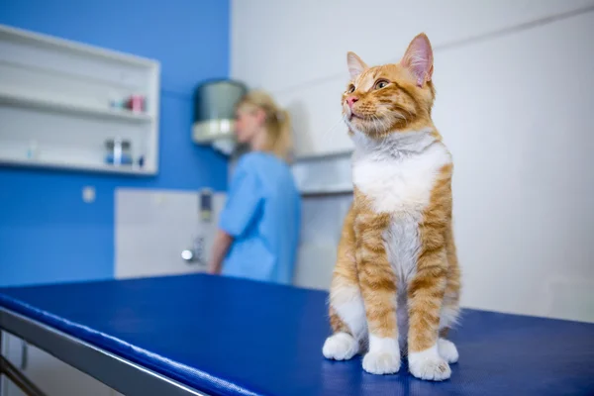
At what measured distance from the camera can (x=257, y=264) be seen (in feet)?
6.68

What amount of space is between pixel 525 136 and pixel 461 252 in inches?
18.2

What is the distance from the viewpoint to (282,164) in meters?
2.10

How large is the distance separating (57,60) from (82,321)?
184 cm

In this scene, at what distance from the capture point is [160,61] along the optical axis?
2.68 meters

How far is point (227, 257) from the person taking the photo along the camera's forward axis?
215cm

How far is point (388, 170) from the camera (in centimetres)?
60

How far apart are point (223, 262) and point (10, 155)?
3.72 ft

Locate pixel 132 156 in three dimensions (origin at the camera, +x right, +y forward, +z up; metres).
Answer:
(-0.94, 2.53, 0.24)

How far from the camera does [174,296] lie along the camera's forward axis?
1.21 metres

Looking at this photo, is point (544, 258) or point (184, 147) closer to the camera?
point (544, 258)

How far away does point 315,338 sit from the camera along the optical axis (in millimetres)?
785

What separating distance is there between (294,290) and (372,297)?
0.76 metres

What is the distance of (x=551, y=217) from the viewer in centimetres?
141

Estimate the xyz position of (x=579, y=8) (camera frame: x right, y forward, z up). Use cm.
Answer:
(88, 138, 59)

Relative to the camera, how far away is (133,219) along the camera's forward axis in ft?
8.30

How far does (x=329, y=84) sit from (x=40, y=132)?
147 cm

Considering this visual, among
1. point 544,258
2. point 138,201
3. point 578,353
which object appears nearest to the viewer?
point 578,353

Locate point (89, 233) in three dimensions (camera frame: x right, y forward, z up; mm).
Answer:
(-1117, 2379, -189)

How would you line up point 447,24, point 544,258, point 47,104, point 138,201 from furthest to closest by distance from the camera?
point 138,201, point 47,104, point 447,24, point 544,258

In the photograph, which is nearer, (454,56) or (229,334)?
(229,334)

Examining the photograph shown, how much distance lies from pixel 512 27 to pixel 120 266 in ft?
7.22

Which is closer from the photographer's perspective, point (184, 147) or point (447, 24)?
point (447, 24)
